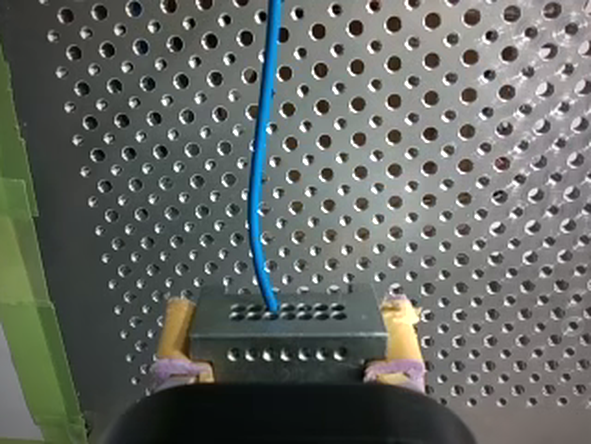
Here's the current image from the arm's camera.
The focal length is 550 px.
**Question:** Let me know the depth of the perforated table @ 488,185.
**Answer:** 323 millimeters

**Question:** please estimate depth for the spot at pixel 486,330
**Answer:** 361 millimeters

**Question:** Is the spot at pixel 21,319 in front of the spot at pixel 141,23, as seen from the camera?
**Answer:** No

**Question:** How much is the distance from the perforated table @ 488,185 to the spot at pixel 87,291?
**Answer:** 264 millimeters

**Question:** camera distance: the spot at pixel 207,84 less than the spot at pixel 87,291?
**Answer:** Yes

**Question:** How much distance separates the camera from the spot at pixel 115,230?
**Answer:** 350 millimeters

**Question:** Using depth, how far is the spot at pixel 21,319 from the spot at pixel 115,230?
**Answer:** 102 millimeters

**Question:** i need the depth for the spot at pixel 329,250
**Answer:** 349 millimeters

